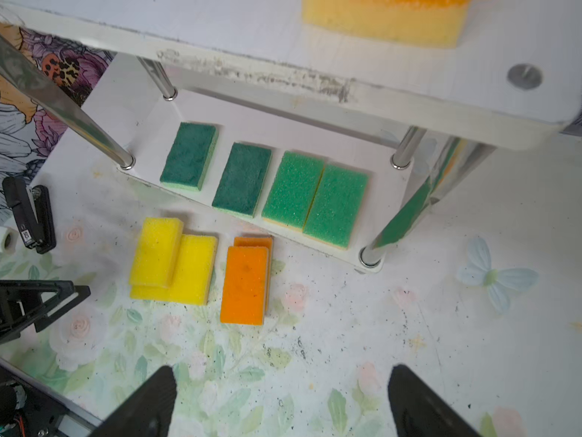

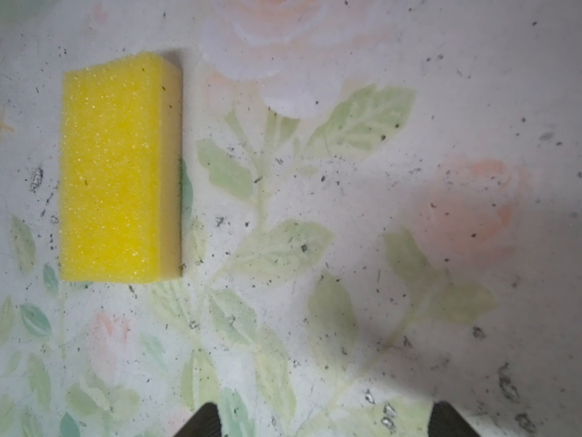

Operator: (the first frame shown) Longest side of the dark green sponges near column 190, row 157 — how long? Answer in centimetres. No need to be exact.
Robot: 12cm
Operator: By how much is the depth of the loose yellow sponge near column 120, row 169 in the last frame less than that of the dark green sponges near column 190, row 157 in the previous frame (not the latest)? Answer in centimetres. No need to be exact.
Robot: 27cm
